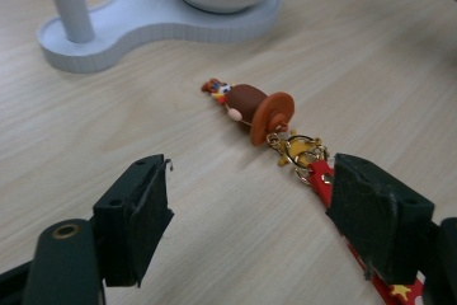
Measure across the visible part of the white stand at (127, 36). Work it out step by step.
Physical size: about 17.8 cm
Edges: (38, 36), (255, 36)
Size in the image = 255 - 38 = 217 px
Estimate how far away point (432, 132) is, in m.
0.23
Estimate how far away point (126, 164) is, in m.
0.16
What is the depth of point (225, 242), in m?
0.15
